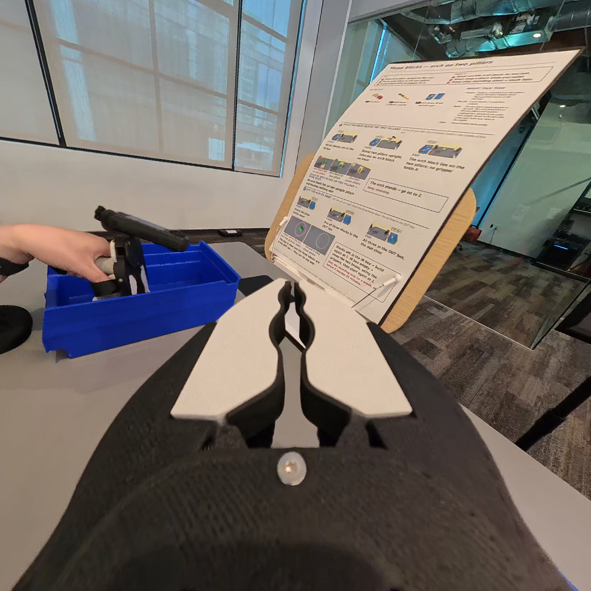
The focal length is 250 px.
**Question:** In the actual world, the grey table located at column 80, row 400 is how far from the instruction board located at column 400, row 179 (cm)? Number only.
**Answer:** 53.8

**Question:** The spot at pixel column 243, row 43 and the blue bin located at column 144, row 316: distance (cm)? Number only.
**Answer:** 340.1

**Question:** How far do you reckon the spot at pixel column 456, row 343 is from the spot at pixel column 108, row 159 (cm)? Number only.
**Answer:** 341.6

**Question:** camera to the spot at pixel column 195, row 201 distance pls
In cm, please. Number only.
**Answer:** 289.7

